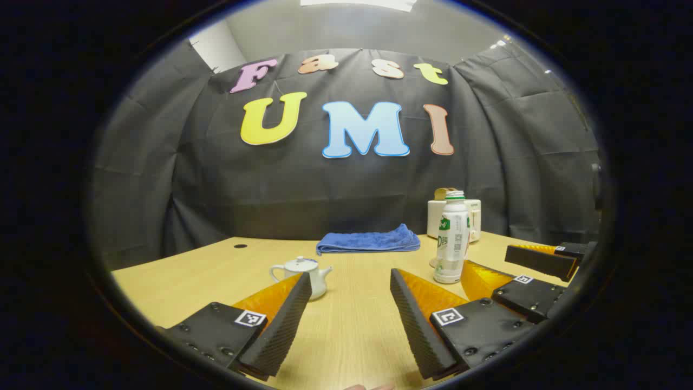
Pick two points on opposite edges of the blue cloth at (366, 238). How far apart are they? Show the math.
Actual span ≈ 35.6 cm
Opposite edges: (320, 241), (417, 236)
Span in pixels = √((417 - 320)² + (241 - 236)²) = 97 px
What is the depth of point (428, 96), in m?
0.741
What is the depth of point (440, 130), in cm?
73.3
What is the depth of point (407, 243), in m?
0.541
